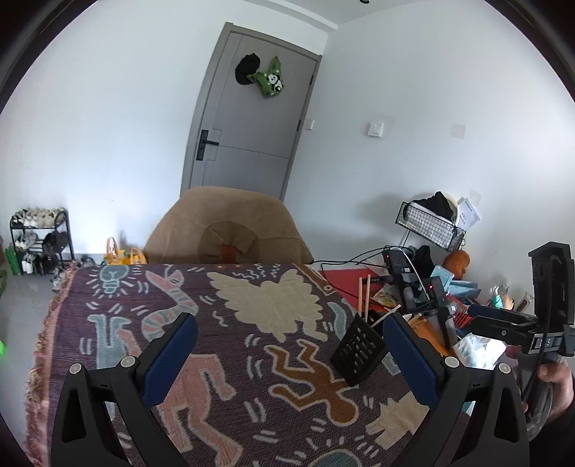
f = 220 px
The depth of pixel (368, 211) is 1121mm.
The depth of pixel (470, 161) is 607mm.
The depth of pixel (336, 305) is 546mm.
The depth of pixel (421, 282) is 604mm.
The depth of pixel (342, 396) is 307mm.
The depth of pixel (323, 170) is 1449mm.
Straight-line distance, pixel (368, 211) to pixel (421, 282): 603mm.
